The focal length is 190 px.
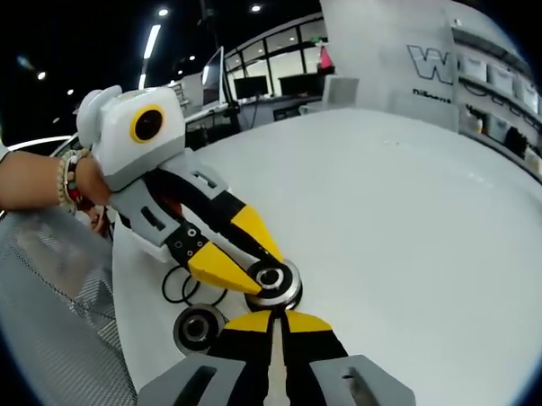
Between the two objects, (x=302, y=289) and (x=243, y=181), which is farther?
(x=243, y=181)

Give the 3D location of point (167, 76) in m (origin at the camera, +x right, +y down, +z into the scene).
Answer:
(-2.838, -3.522, 3.785)

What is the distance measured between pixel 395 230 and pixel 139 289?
273 millimetres

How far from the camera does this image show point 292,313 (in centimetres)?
9.5

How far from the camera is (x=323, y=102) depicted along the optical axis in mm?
1457

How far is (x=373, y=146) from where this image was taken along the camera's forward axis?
0.364m

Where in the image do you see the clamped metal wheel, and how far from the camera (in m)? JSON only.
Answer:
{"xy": [273, 279], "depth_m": 0.122}

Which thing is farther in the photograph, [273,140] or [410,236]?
[273,140]

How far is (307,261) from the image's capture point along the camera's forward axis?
15.4cm

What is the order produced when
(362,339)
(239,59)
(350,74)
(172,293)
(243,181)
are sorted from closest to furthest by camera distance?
(362,339) < (172,293) < (243,181) < (350,74) < (239,59)

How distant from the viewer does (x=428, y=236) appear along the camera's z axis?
0.143 m

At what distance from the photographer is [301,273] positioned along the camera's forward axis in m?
0.145

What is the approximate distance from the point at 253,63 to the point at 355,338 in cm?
484.4

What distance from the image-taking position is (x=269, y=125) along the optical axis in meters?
0.698

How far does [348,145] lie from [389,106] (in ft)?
2.943

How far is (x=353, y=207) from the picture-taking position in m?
0.203

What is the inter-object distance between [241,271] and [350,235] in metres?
0.111

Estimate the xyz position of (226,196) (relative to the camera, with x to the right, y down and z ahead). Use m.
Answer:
(-0.034, -0.005, 0.140)
